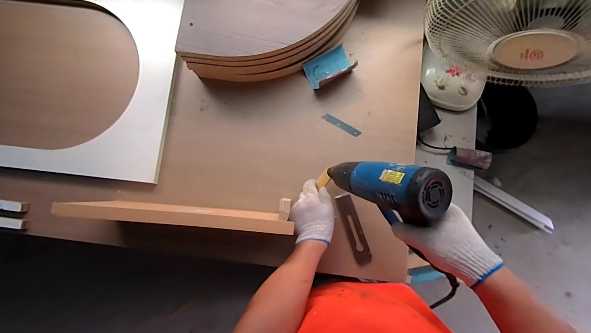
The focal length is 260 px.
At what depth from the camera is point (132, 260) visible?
1.442 m

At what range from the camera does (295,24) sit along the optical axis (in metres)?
0.552

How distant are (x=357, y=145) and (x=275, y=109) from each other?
0.736 ft

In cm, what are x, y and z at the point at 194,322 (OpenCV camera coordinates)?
(-65.9, 101.8, 171.6)

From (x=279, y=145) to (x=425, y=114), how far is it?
0.463 m

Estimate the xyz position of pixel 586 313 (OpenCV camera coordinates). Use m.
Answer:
(1.495, 0.754, 1.352)

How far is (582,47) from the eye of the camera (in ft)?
1.499

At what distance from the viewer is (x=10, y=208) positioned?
1.944ft

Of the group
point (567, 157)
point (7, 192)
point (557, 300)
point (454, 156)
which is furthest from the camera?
point (567, 157)

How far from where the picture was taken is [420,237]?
37.7cm

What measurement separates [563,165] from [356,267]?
175.8 centimetres

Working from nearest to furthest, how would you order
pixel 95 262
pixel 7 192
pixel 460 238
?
pixel 460 238 → pixel 7 192 → pixel 95 262

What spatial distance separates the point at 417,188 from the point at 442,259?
4.31 inches

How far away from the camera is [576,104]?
4.614ft

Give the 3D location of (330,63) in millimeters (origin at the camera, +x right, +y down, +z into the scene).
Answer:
(87, -256, 653)

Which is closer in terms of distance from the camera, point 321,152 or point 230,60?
point 230,60

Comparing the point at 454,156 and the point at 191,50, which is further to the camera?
the point at 454,156

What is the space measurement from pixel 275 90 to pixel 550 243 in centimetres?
169.9

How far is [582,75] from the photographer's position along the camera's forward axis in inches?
22.01

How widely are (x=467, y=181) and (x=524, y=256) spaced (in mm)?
987

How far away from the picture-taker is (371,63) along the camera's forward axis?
2.159 feet

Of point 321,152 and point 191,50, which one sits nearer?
point 191,50

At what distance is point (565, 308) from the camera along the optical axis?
1359 millimetres
